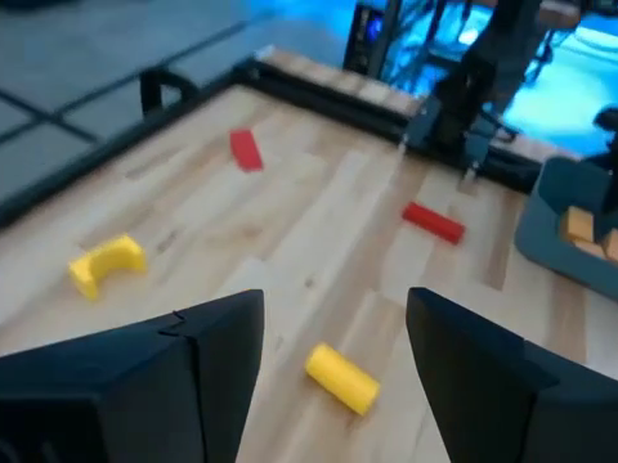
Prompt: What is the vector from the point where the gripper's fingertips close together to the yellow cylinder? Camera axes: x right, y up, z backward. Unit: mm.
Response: 27, -98, -232

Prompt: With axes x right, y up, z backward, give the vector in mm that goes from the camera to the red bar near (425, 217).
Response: 162, 22, -525

